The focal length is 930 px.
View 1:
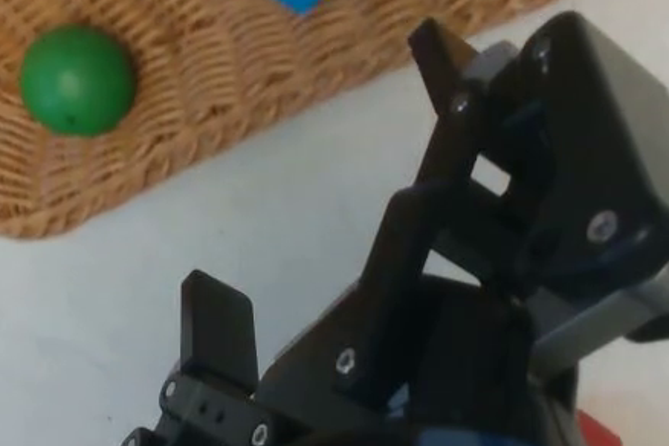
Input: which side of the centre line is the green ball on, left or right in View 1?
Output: Left.
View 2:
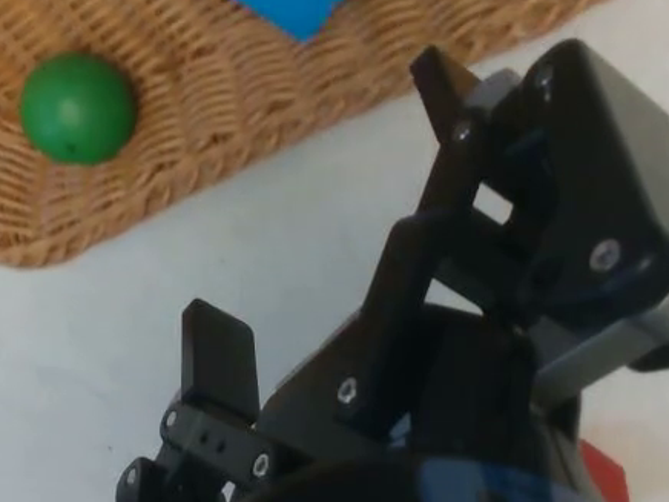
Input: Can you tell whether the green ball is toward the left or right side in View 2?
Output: Left.
